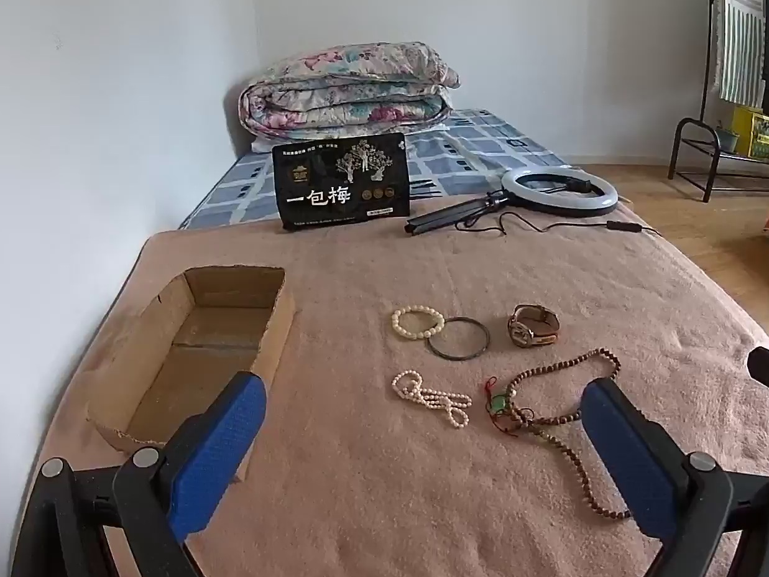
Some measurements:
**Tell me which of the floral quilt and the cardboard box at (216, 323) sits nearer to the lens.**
cardboard box

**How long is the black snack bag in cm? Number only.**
23.5

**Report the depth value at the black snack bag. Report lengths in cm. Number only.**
65.2

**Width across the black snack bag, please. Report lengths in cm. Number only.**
14.9

